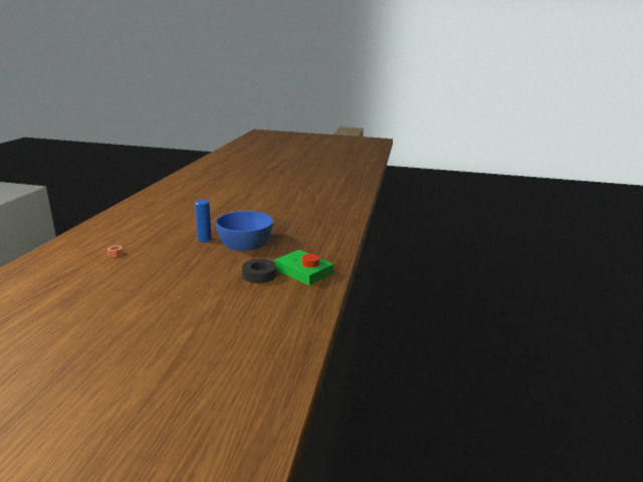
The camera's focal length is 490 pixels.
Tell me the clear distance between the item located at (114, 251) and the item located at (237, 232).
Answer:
approx. 186 mm
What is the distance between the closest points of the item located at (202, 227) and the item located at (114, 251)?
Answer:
approx. 152 mm
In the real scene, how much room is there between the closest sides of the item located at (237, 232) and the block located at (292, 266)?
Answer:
approx. 82 mm
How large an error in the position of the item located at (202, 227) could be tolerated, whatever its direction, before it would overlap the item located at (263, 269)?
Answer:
approx. 164 mm
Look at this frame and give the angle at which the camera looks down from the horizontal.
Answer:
approx. 23°
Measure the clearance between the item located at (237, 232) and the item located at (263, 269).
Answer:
approx. 72 mm
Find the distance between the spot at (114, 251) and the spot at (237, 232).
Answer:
approx. 241 mm
